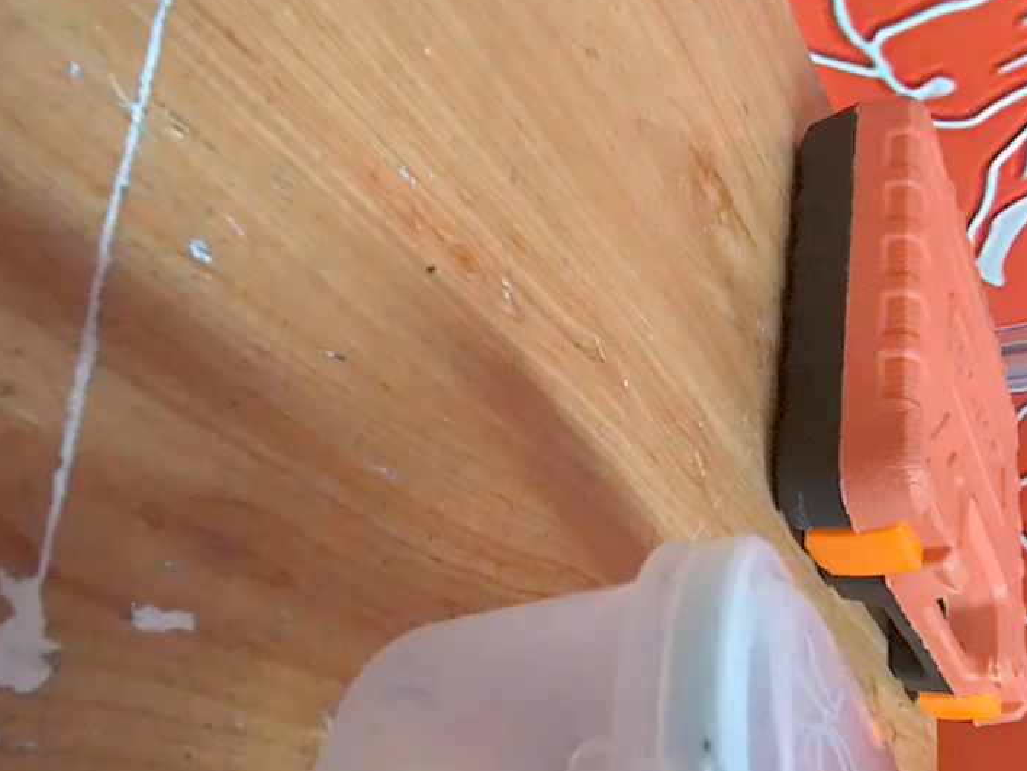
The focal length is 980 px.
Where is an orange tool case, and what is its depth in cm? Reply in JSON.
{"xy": [900, 433], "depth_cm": 34.6}
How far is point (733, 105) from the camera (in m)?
0.374
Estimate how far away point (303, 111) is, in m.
0.173
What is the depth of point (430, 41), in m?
0.207
